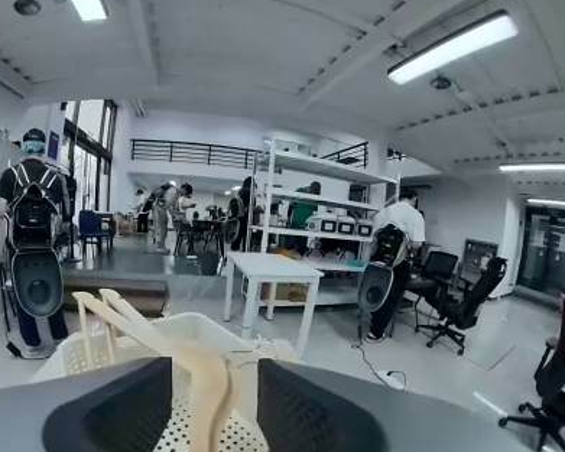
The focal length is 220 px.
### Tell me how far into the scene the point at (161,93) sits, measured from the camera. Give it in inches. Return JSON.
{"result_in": 90.8}

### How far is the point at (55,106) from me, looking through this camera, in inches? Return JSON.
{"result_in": 86.5}

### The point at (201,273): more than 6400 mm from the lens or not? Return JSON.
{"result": false}

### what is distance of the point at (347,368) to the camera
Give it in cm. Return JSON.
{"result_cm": 166.3}

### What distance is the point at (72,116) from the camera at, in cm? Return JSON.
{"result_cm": 317.0}

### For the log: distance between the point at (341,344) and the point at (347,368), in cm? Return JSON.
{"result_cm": 39.2}

